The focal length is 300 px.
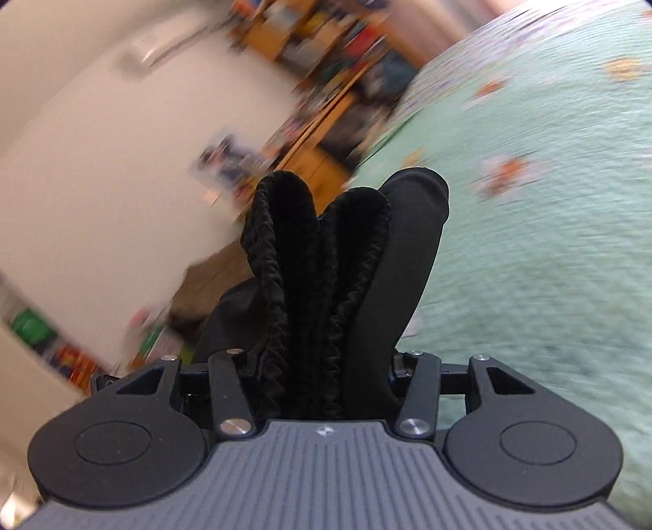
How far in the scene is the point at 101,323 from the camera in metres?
1.434

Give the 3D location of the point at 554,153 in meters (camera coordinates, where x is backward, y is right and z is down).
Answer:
(-0.308, 0.310, -0.152)

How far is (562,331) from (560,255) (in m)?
0.083

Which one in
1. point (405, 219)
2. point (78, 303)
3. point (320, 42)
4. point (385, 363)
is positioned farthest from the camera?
point (320, 42)

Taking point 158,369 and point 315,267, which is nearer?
point 158,369

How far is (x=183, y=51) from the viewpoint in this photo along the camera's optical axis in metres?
1.875

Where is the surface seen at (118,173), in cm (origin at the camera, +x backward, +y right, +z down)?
(-158.3, -135.5, -59.6)

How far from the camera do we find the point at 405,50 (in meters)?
1.743

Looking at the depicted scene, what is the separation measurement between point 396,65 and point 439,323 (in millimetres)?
2222

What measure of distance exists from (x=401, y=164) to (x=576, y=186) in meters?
0.519

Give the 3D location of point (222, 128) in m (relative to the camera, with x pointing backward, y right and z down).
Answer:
(-1.979, -0.763, -0.996)

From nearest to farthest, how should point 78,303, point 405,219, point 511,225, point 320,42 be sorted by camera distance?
point 405,219, point 511,225, point 78,303, point 320,42

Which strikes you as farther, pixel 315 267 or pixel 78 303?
pixel 78 303

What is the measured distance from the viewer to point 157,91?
68.73 inches

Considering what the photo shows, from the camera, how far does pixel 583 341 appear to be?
174mm

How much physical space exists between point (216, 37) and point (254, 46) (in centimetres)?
37.3

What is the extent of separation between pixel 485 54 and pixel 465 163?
2.166ft

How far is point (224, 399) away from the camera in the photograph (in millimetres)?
66

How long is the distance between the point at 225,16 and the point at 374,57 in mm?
1524

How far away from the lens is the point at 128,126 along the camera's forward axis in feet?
5.345

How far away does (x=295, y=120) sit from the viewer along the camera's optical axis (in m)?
2.261

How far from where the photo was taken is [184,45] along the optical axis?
187.4 centimetres

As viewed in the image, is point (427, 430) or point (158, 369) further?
point (158, 369)
